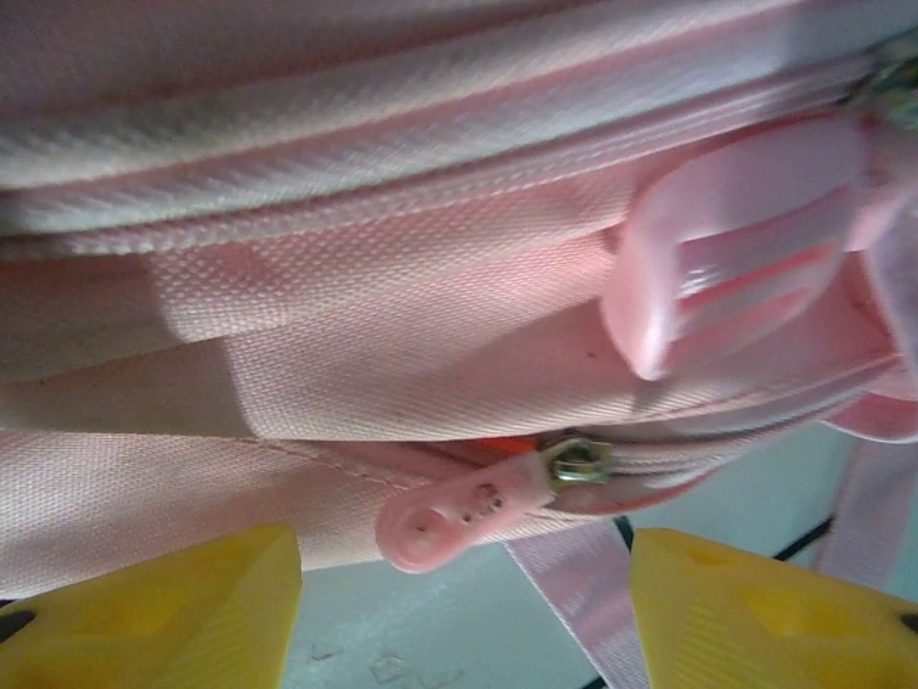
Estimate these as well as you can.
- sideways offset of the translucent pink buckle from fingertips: right by 32 mm
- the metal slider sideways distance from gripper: right by 20 mm
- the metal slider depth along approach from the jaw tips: 12 mm
